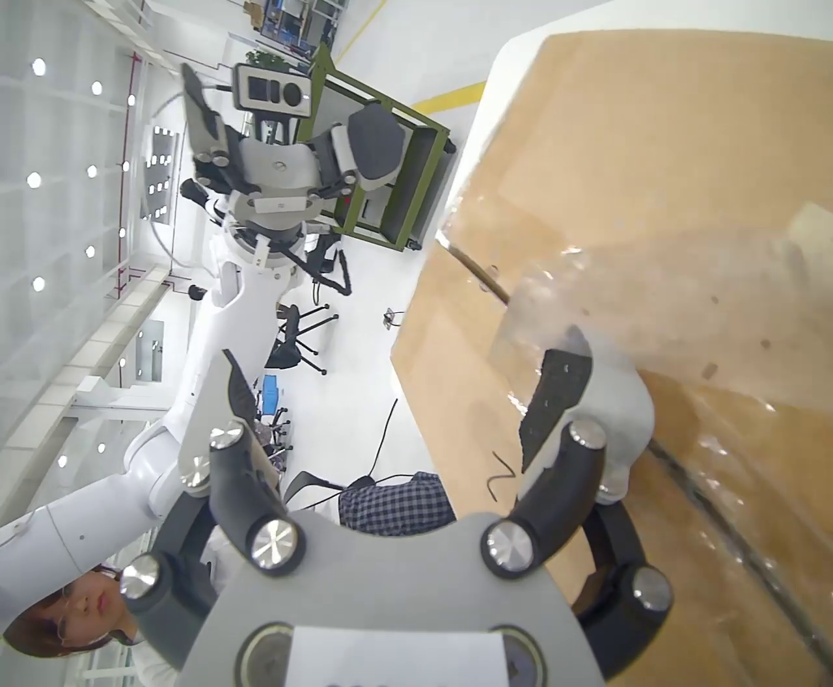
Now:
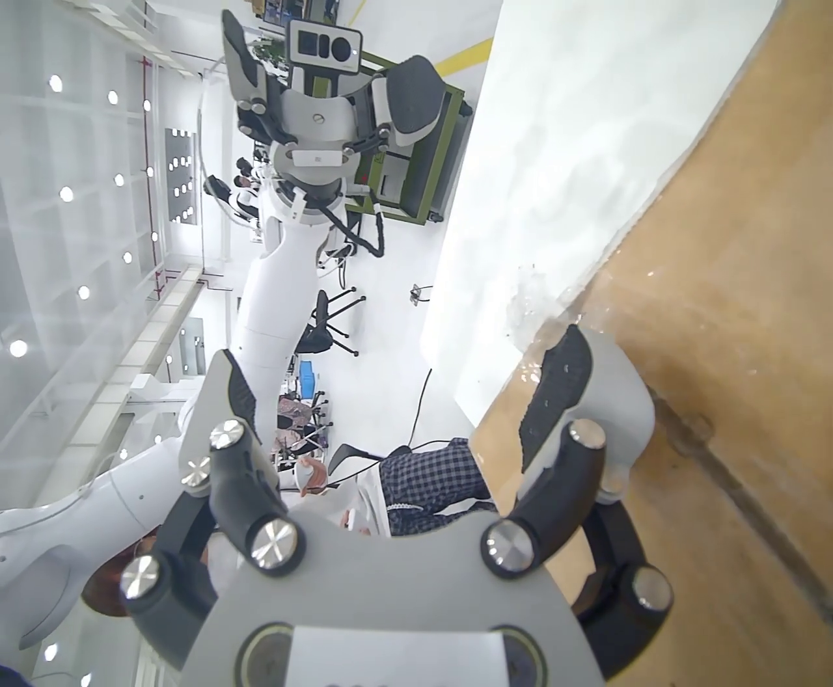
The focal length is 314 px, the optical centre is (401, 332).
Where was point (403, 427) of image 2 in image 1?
[365, 457]
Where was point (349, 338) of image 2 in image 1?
[318, 356]
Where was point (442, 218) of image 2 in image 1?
[420, 247]
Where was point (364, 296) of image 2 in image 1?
[337, 315]
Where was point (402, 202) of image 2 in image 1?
[382, 226]
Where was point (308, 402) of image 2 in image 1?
[269, 419]
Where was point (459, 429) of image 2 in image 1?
[422, 464]
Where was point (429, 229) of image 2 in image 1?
[406, 256]
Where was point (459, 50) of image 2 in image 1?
[448, 90]
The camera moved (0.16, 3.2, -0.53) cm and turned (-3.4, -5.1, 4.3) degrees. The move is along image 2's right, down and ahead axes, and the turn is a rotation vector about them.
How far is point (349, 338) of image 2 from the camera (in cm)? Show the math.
In image 1: (318, 356)
Lens distortion: small
With the camera's turn undone = (318, 356) rotated by (3.4, 5.1, -4.3) degrees = (349, 342)
Parallax in y = 342 - 338 = 4 px, too small to triangulate
Depth ~ 340.3 cm
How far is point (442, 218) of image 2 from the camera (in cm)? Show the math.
In image 1: (420, 247)
Lens distortion: small
With the camera's turn undone = (420, 247) rotated by (3.4, 5.1, -4.3) degrees = (442, 224)
Parallax in y = 224 - 218 = 6 px, too small to triangulate
Depth ~ 180.9 cm
